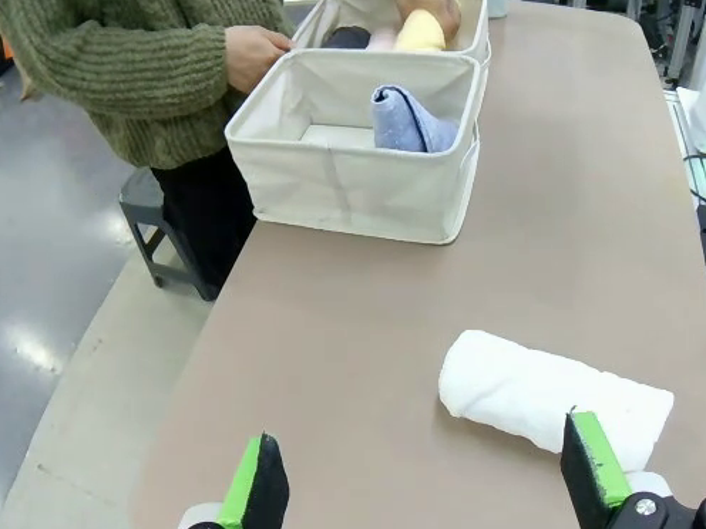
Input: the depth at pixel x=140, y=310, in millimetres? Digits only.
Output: 1770
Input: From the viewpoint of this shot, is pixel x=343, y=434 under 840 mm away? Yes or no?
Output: Yes
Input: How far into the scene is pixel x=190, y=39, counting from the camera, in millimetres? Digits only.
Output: 584
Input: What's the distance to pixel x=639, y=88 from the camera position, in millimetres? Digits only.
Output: 789
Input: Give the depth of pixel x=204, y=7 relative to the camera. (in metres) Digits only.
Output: 0.651
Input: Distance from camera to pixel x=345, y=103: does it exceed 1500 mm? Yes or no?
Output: No
